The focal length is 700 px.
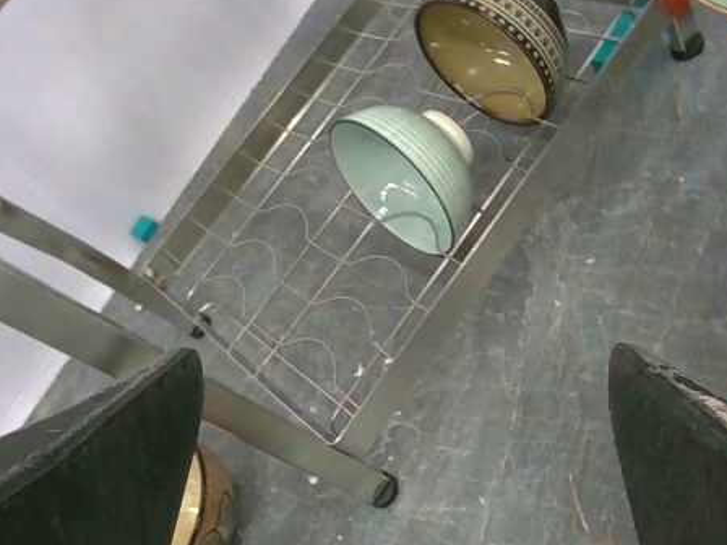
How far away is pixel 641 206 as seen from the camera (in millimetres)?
453

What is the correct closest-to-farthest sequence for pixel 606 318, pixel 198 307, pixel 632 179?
pixel 606 318, pixel 632 179, pixel 198 307

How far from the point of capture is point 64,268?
2.443 feet

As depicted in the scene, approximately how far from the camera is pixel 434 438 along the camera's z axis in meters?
0.458

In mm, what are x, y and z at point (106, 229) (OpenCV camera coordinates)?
(-273, -46, 768)

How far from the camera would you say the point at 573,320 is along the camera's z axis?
1.449ft

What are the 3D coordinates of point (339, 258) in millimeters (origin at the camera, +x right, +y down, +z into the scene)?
(-19, -11, 590)

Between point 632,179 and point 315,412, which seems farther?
point 315,412

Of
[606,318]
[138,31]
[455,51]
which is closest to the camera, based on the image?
[606,318]

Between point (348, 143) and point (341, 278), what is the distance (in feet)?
0.460

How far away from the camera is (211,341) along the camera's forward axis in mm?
630

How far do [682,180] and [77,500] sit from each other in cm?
43.9

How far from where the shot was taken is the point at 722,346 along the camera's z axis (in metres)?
0.382

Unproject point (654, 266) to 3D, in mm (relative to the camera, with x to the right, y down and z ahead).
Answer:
(183, -3, 428)

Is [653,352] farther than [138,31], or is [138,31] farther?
[138,31]

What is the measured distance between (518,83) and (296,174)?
0.870ft

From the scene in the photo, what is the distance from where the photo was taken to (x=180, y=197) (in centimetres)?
77.3

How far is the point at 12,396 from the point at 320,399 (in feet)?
1.303

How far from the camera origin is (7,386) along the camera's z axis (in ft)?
2.436

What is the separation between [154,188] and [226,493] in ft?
1.366

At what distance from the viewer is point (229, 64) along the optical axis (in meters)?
0.808

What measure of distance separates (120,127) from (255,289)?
0.840ft

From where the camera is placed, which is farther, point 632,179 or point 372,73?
point 372,73
